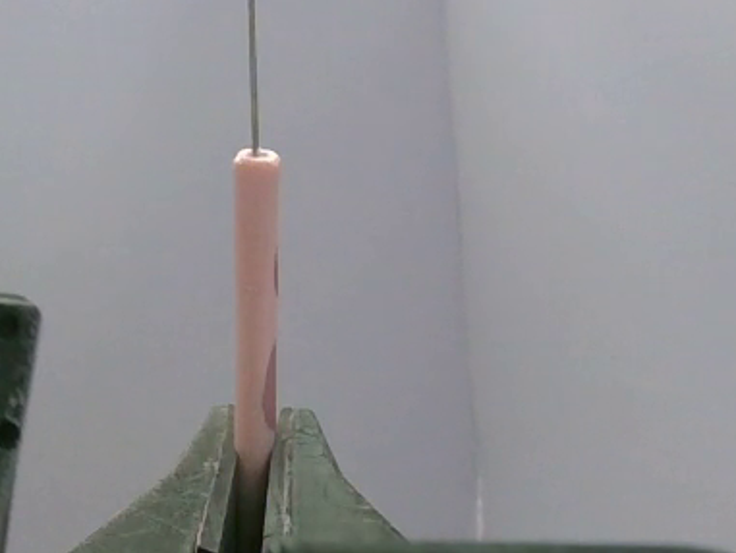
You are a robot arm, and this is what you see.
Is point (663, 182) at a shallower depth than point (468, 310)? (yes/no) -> yes
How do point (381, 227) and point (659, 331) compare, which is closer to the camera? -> Between point (381, 227) and point (659, 331), the one closer to the camera is point (659, 331).
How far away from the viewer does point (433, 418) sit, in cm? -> Seen from the camera, point (433, 418) lies at a depth of 85.5 centimetres.
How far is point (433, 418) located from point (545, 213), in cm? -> Point (433, 418) and point (545, 213) sit about 23.7 centimetres from each other.
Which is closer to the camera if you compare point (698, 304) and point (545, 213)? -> Of point (698, 304) and point (545, 213), nearest the camera position is point (698, 304).
